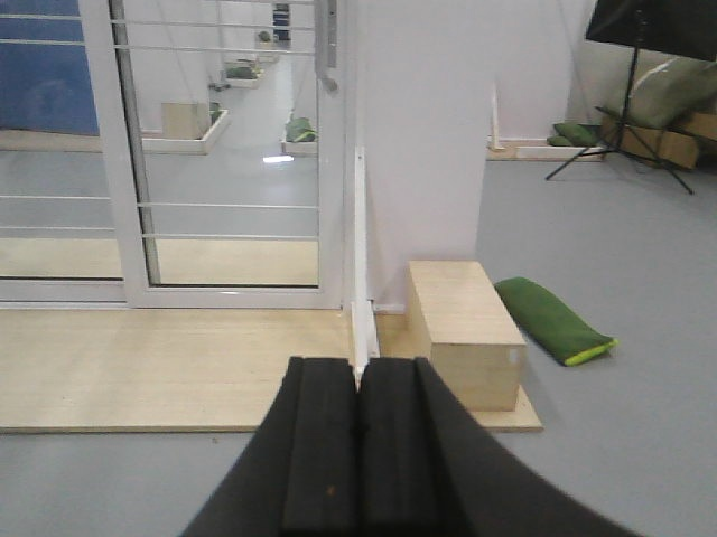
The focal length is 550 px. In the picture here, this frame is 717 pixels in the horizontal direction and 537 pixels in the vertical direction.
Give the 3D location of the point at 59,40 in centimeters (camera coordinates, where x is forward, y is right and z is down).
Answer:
(156.6, -83.4, -58.1)

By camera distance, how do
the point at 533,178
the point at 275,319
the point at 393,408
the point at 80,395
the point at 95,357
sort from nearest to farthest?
the point at 393,408
the point at 80,395
the point at 95,357
the point at 275,319
the point at 533,178

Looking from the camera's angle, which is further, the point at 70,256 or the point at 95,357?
the point at 70,256

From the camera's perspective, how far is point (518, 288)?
6.500 feet

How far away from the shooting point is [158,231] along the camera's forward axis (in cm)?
178.6

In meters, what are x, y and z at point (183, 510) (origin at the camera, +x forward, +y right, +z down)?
(1.171, -0.367, 0.550)

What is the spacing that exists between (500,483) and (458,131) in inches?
65.56

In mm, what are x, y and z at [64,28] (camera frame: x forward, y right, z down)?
(1546, -811, -608)

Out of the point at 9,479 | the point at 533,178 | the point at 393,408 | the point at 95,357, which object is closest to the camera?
the point at 393,408

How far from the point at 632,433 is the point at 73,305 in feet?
5.642

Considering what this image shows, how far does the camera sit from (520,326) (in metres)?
1.853

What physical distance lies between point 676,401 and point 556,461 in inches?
18.40

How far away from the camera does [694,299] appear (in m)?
2.096

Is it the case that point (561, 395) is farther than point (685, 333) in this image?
No

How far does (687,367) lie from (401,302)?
0.884 m

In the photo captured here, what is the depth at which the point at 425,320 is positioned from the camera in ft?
4.801

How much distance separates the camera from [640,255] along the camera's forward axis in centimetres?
245.3

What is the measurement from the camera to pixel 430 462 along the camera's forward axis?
9.8 cm

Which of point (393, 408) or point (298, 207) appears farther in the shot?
point (298, 207)

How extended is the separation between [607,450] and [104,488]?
3.834ft

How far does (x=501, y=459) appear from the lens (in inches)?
3.70

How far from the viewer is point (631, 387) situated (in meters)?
1.597

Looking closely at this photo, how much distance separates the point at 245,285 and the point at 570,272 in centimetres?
131.6
